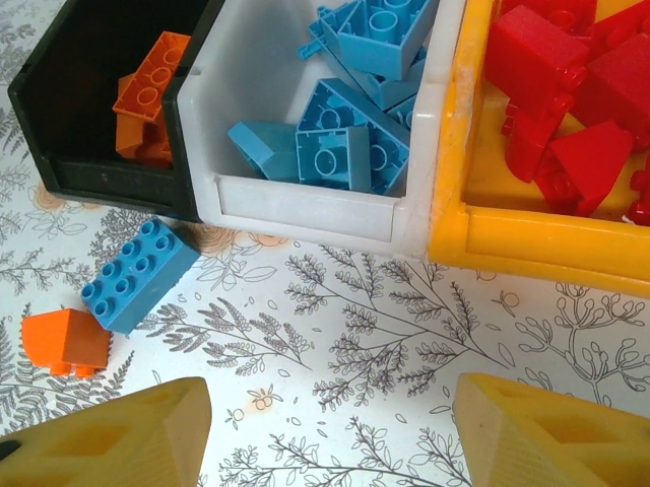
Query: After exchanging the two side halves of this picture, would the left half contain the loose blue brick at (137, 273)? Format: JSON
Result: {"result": "no"}
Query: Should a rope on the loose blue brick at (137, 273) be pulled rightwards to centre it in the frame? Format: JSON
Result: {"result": "yes"}
